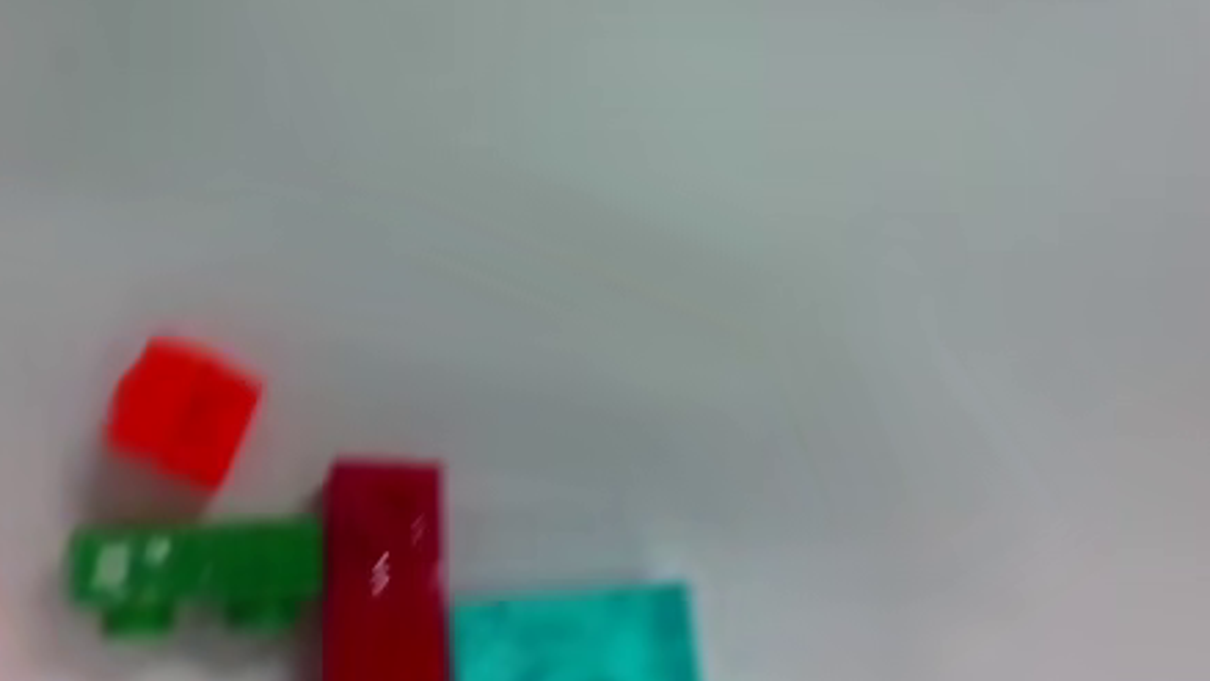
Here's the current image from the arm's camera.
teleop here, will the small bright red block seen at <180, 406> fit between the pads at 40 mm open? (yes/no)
yes
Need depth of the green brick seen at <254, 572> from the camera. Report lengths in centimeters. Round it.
around 21 cm
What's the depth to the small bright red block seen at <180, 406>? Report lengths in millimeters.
around 215 mm
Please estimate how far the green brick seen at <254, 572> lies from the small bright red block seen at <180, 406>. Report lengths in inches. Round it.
around 1 in
